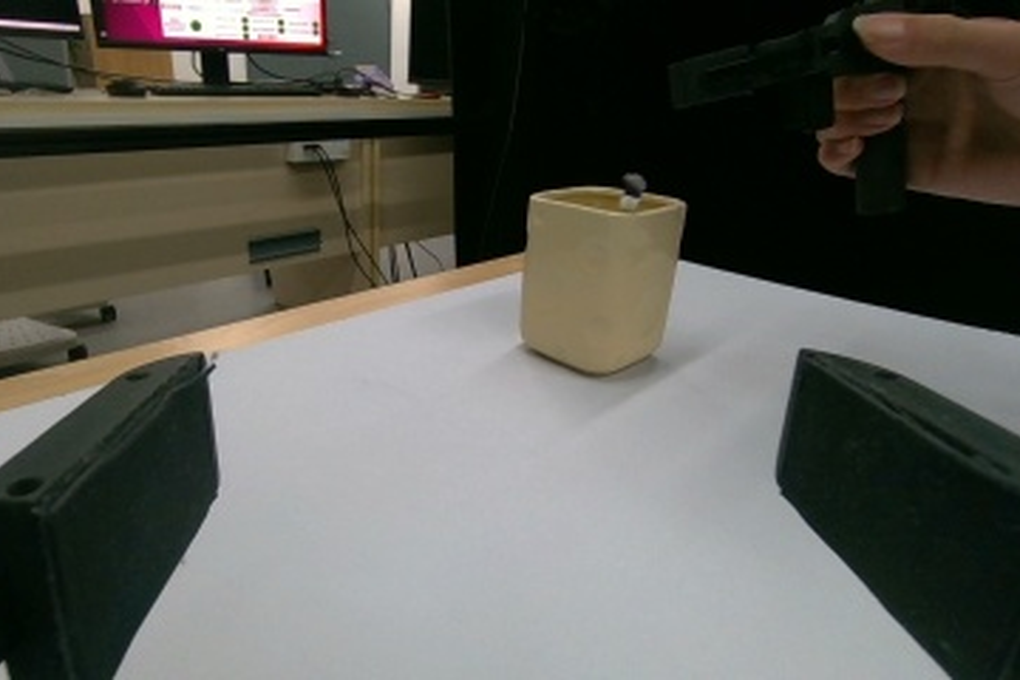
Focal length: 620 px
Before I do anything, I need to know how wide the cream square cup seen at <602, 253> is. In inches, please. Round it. 4 in.
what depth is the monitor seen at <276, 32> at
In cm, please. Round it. 169 cm.
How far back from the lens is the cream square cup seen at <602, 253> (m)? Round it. 0.37 m.
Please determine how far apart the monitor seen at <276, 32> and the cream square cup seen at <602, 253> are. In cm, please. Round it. 163 cm.
